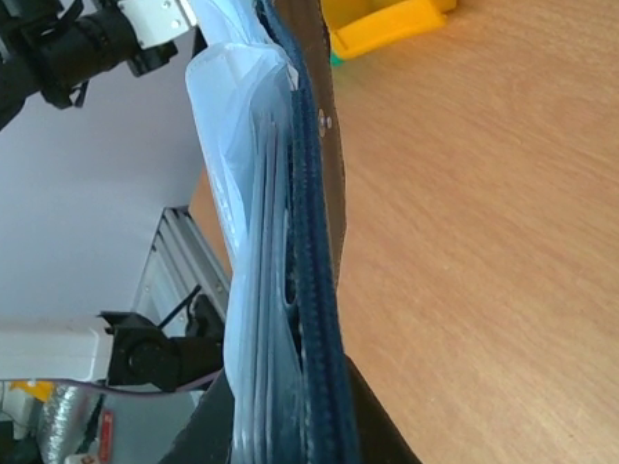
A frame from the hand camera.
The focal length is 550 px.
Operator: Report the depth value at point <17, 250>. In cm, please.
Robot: 80.1 centimetres
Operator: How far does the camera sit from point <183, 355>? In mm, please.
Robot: 610 millimetres
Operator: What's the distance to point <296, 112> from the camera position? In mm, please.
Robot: 95 millimetres
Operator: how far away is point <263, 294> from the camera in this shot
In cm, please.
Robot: 8.0 centimetres
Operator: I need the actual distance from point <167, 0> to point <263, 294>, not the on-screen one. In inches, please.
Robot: 19.7 inches
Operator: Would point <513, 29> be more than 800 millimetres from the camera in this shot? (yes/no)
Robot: No
